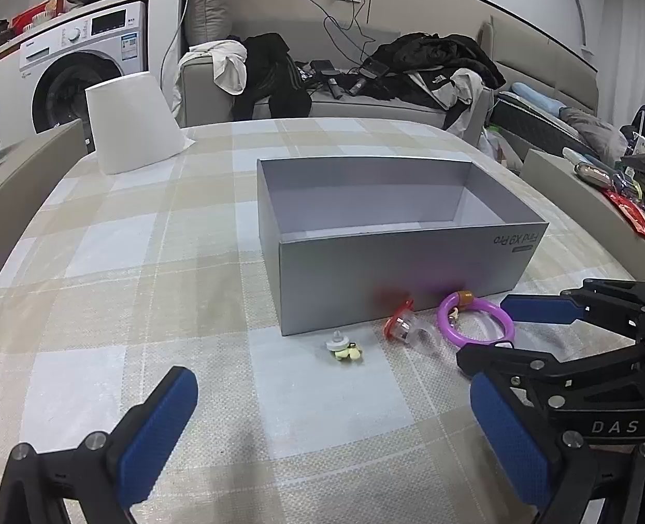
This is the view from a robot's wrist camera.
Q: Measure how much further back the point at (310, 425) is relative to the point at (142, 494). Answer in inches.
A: 3.1 inches
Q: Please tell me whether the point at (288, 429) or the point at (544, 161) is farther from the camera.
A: The point at (544, 161)
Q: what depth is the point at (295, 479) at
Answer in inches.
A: 4.4 inches
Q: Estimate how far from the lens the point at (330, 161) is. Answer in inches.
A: 8.5 inches
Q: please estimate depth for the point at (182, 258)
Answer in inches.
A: 8.5 inches
